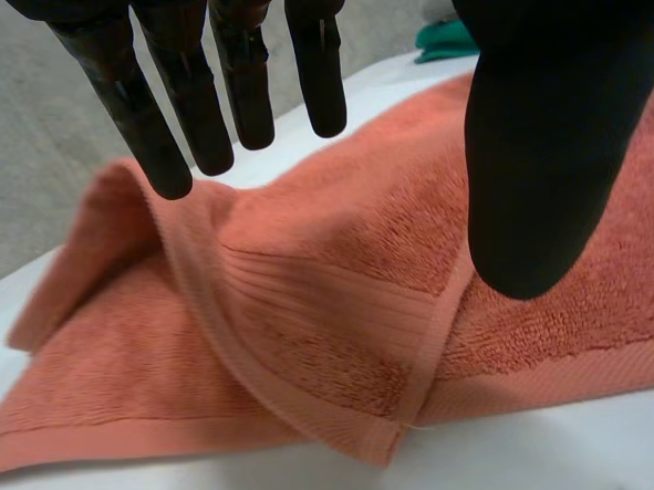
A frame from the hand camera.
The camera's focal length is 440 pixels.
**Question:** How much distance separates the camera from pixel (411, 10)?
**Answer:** 99.0 cm

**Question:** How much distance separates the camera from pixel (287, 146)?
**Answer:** 55.3 cm

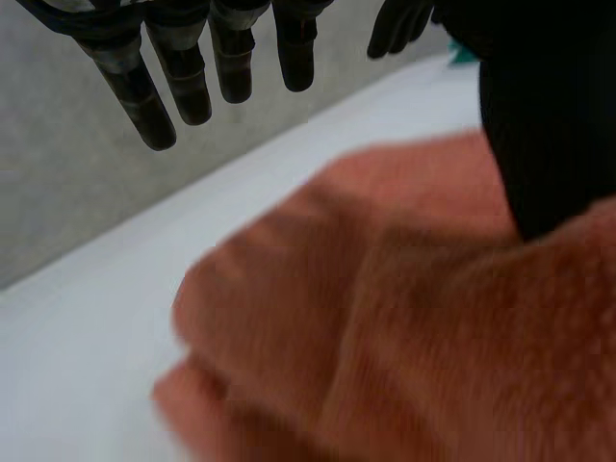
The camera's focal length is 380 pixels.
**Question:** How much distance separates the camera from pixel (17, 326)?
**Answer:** 36.7 cm

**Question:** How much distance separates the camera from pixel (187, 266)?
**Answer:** 32.8 cm

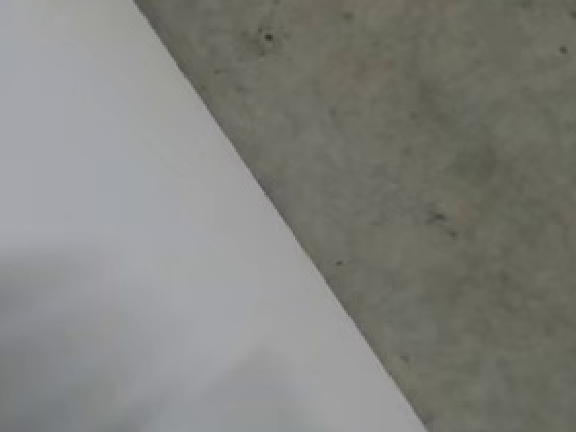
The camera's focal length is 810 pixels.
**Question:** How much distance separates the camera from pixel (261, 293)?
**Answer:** 52.9 cm

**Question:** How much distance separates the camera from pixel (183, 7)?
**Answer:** 68.1 cm

